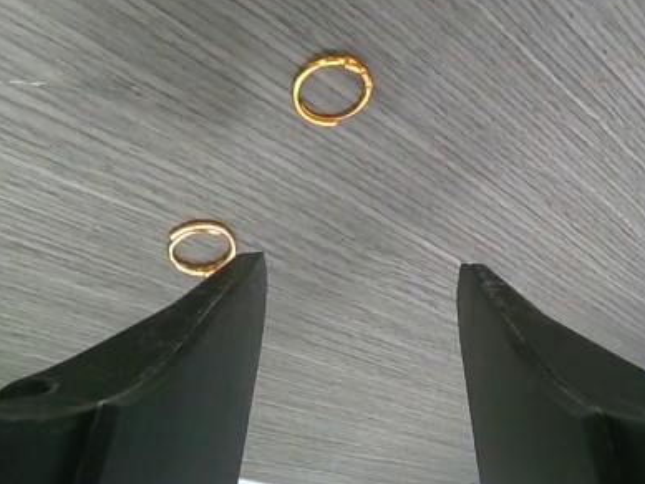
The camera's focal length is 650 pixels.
distance from the point at (375,138) to the point at (576,164) (inches) = 2.9
lens-to-point at (576,164) distance (inches) = 8.3
deeper of the point at (375,138) and the point at (639,178) = point at (639,178)
the point at (289,154) camera range (inches) = 7.2
nearer item, the point at (300,401) vs the point at (24,363) = point at (24,363)
